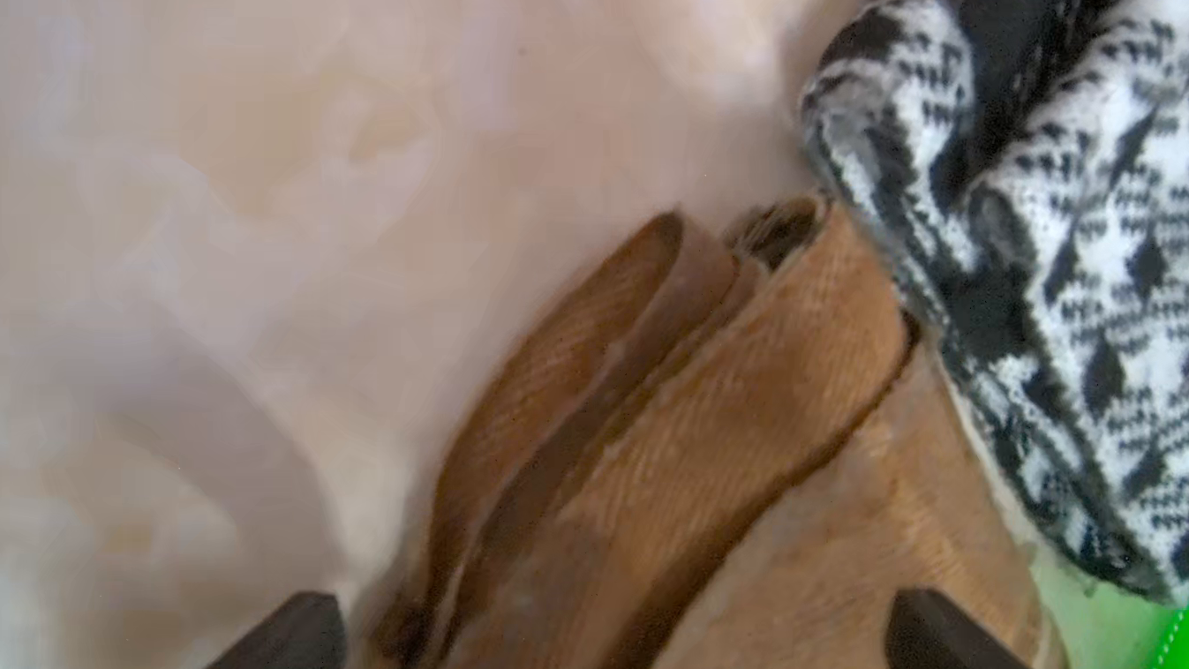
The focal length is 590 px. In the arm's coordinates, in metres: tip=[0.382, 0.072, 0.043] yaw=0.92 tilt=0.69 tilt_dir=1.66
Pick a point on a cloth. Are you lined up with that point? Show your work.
Cloth: at (1100, 191)
Spot straight below the gripper: (604, 618)
Error right in the image ≈ 0.137 m
Error up in the image ≈ 0.071 m
Image right, in the arm's axes = (cos(yaw), sin(yaw)) = (cos(0.92), sin(0.92)) = (0.606, 0.796)
Image up, in the arm's axes = (-sin(yaw), cos(yaw)) = (-0.796, 0.606)
Move = error right · image right + error up · image up = 0.137 · (0.606, 0.796) + 0.071 · (-0.796, 0.606) = (0.027, 0.152) m
Target = tip + move = (0.382, 0.072) + (0.027, 0.152) = (0.409, 0.224) m
Distance to move = √(0.027² + 0.152²) = 0.154 m
Lined up (within 0.02 m)? 0.154 ≥ 0.02, so no
